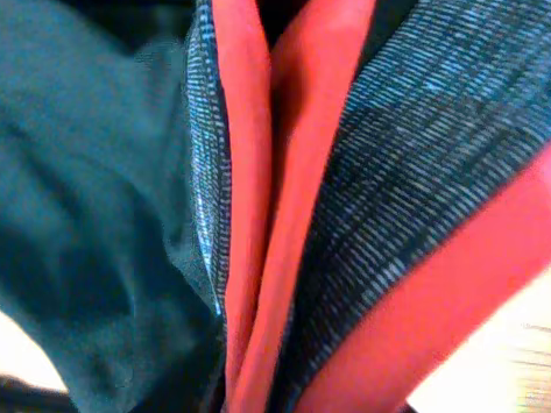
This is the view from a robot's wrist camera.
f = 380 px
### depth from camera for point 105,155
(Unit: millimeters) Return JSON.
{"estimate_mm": 190}

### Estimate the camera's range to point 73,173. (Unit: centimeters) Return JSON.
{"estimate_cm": 20.1}

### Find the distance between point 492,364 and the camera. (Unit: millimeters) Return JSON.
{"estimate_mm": 213}

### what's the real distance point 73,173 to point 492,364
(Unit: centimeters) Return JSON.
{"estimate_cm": 25.5}

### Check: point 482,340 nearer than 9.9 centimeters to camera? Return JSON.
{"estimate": false}

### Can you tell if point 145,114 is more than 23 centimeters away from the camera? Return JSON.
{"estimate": false}

